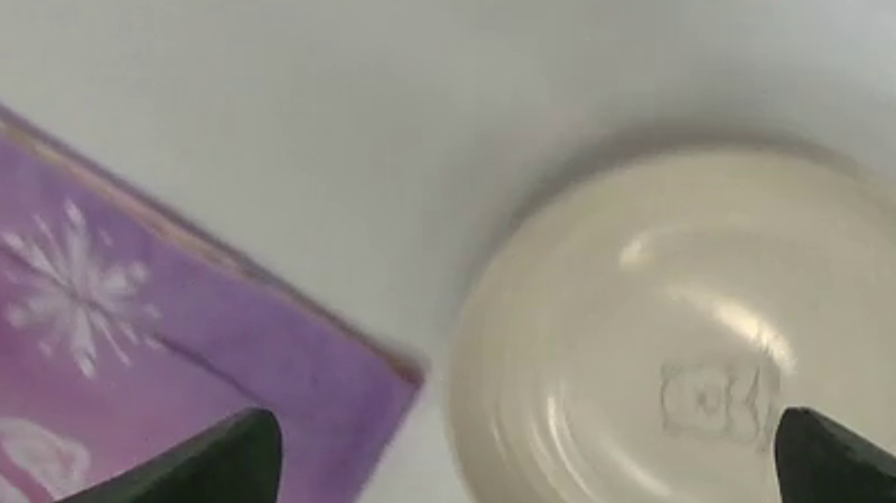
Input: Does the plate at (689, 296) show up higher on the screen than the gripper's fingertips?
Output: yes
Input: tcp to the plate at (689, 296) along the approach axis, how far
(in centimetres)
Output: approximately 12.1 cm
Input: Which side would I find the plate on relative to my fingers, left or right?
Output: right
